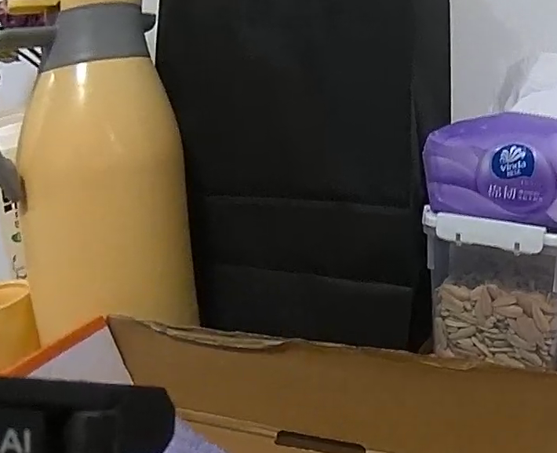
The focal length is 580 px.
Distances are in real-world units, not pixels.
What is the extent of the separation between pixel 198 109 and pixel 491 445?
14.57 inches

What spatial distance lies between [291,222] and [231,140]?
0.297ft

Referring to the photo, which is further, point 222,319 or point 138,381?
point 222,319

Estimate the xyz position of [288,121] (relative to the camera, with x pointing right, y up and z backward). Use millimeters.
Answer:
(5, 85, -467)

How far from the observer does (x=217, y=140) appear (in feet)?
1.667

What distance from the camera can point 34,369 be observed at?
329 mm

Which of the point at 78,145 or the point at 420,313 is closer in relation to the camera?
the point at 78,145

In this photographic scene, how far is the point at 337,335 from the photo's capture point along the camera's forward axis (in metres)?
0.467

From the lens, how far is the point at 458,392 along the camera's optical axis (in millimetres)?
287

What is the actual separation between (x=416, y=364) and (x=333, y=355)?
1.89 inches

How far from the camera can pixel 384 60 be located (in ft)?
1.340

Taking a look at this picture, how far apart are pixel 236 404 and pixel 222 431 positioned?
0.067 ft

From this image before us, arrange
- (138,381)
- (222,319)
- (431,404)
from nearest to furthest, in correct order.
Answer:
1. (431,404)
2. (138,381)
3. (222,319)

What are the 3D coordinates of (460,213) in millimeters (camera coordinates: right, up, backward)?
(123, 11, -388)

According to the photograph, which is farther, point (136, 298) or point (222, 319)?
point (222, 319)

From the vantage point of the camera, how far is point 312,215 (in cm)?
46.7

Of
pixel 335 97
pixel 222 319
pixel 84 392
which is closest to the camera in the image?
pixel 84 392

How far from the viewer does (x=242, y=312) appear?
518 mm

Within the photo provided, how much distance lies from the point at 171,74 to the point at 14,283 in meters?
0.230

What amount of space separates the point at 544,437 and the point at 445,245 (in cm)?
16.0

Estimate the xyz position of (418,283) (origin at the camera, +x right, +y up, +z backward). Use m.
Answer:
(0.105, -0.042, -0.432)

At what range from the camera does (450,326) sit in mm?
409

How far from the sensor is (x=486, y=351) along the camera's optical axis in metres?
0.392
